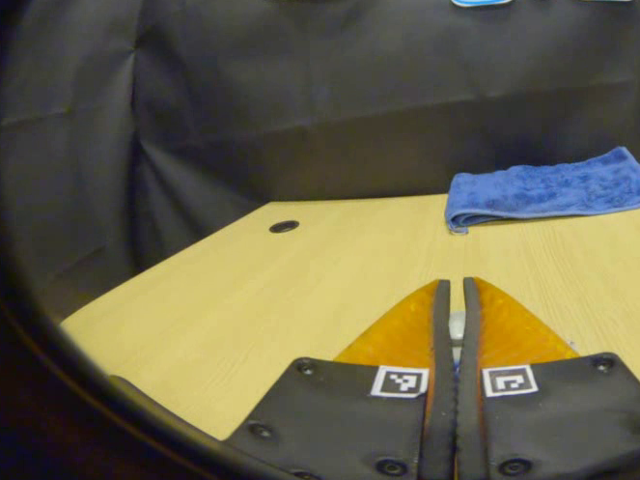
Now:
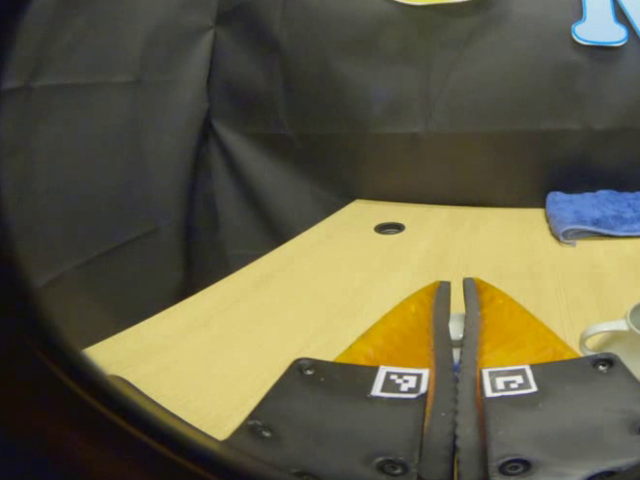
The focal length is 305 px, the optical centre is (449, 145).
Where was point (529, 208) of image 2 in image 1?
[435, 194]
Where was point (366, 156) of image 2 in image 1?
[267, 157]
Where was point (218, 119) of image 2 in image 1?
[145, 139]
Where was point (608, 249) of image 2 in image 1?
[509, 234]
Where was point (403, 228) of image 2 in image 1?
[296, 225]
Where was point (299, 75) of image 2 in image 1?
[201, 86]
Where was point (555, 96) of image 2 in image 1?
[439, 67]
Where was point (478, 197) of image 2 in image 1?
[381, 187]
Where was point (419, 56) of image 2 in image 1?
[298, 48]
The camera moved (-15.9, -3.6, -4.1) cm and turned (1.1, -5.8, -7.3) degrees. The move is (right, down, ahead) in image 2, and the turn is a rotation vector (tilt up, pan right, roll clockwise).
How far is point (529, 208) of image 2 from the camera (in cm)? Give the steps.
Same point in image 1: (435, 194)
Lens distortion: too large to triangulate
Depth by eye: about 67.0 cm
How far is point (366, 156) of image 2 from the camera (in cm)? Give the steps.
Same point in image 1: (267, 157)
Lens distortion: too large to triangulate
Depth by eye: about 68.1 cm
